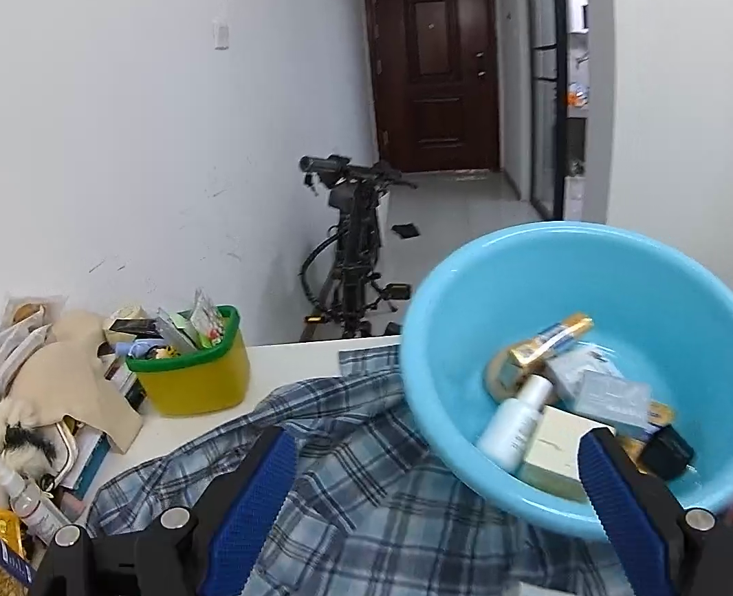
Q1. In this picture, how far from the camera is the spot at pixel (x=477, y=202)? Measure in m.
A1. Around 3.208 metres.

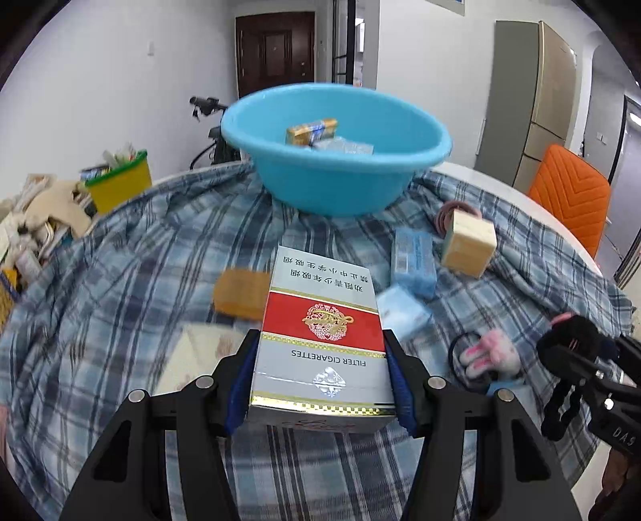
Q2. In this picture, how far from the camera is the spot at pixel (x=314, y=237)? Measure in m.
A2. Around 0.264 metres.

